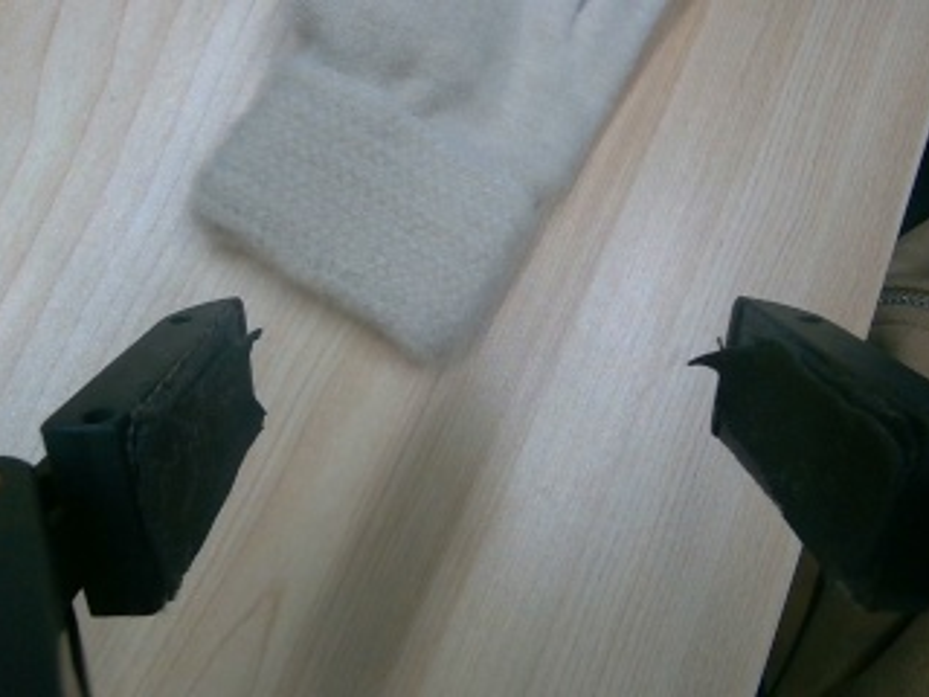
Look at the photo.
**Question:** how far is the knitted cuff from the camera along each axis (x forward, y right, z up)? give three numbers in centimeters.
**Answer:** (15.4, -2.2, 3.7)

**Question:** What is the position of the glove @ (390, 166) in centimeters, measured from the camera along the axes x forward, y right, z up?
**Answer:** (15.6, -1.3, 4.5)

